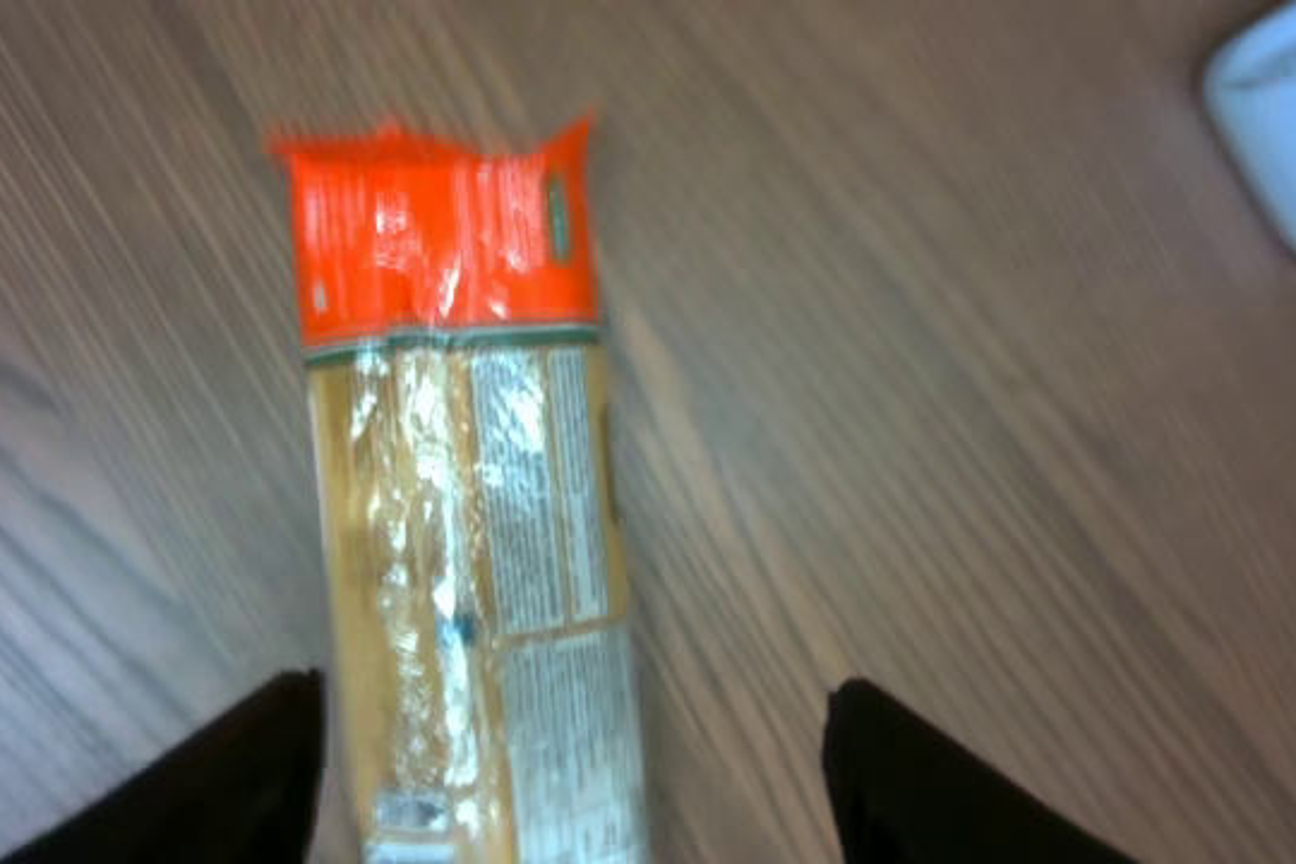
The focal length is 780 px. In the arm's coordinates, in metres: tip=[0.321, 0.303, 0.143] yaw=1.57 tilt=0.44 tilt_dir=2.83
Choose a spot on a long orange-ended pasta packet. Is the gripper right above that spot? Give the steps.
Long orange-ended pasta packet: pixel (483, 675)
Spot straight below the gripper: (523, 560)
Gap right in the image ≈ -0.010 m
Gap up in the image ≈ -0.029 m
Image right, in the arm's axes = (cos(yaw), sin(yaw)) = (cos(1.57), sin(1.57)) = (0.001, 1.000)
Image up, in the arm's axes = (-sin(yaw), cos(yaw)) = (-1.000, 0.001)
Move = gap right × image right + gap up × image up = -0.010 × (0.001, 1.000) + (-0.029) × (-1.000, 0.001) = (0.029, -0.010) m
Target = tip + move = (0.321, 0.303) + (0.029, -0.010) = (0.350, 0.293) m
Distance to move = √(0.029² + (-0.010)²) = 0.031 m
Lined up (within 0.02 m)? 0.031 ≥ 0.02, so no
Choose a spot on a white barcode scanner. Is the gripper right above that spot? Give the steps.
White barcode scanner: pixel (1285, 70)
Spot straight below the gripper: (523, 560)
Gap right in the image ≈ 0.245 m
Gap up in the image ≈ 0.149 m
Image right, in the arm's axes = (cos(yaw), sin(yaw)) = (cos(1.57), sin(1.57)) = (0.001, 1.000)
Image up, in the arm's axes = (-sin(yaw), cos(yaw)) = (-1.000, 0.001)
Move = gap right × image right + gap up × image up = 0.245 × (0.001, 1.000) + 0.149 × (-1.000, 0.001) = (-0.149, 0.245) m
Target = tip + move = (0.321, 0.303) + (-0.149, 0.245) = (0.172, 0.548) m
Distance to move = √((-0.149)² + 0.245²) = 0.287 m
Lined up (within 0.02 m)? 0.287 ≥ 0.02, so no
